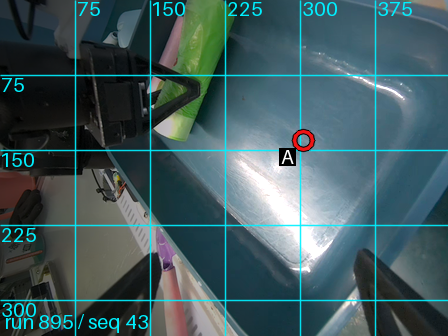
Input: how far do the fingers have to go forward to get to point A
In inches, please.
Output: Moving straight along its axis, the tool tip reaches the level of point A after 5.4 inches.
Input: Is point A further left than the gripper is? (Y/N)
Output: N
